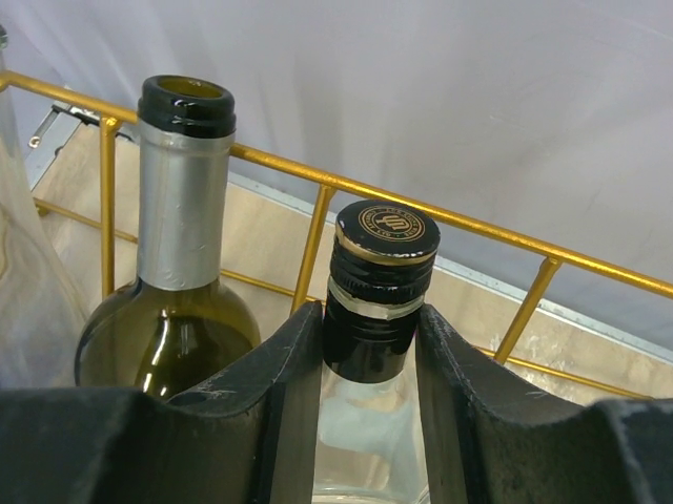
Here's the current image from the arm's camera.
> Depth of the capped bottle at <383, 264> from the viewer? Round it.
Its depth is about 11 cm.
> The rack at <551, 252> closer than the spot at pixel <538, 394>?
No
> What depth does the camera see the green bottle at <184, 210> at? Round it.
Looks like 16 cm.
